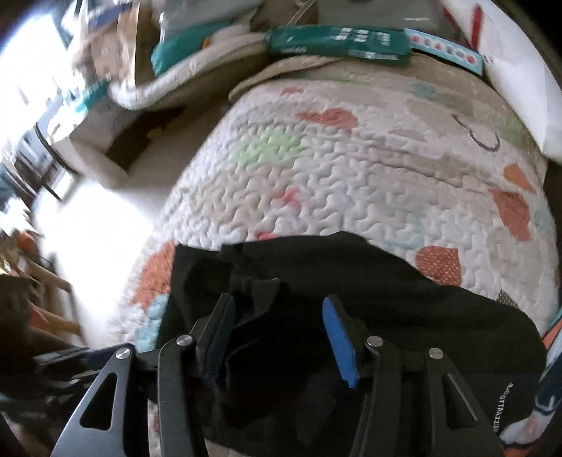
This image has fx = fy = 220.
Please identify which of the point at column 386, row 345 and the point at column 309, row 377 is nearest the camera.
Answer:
the point at column 386, row 345
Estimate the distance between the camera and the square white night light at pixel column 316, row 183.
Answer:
I can't answer that: there isn't a square white night light in the photo.
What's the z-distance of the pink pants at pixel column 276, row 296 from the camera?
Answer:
I can't tell, because I don't see any pink pants.
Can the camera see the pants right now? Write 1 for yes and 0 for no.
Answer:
1
